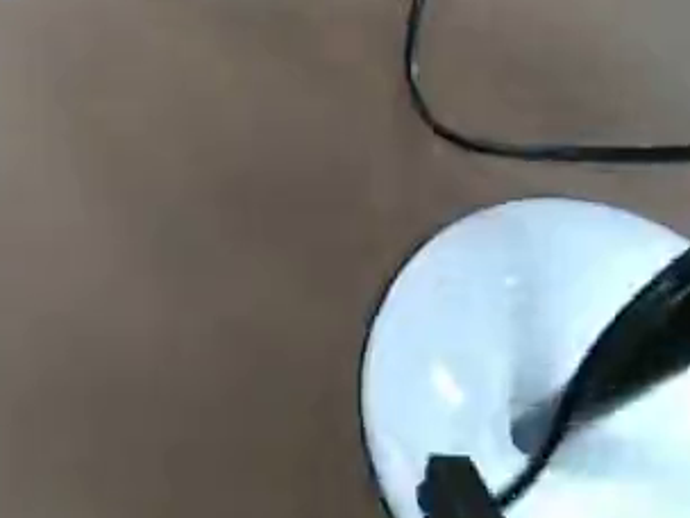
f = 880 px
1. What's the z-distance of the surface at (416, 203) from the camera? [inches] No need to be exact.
About 12 inches.
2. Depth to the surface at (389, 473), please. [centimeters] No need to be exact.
I'd say 26 centimeters.
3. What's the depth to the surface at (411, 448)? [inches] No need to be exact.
I'd estimate 10 inches.
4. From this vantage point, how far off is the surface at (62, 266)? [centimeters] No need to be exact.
Maybe 27 centimeters.
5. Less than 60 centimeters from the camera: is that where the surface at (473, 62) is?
yes
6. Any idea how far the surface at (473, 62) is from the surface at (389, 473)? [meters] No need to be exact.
About 0.16 meters.
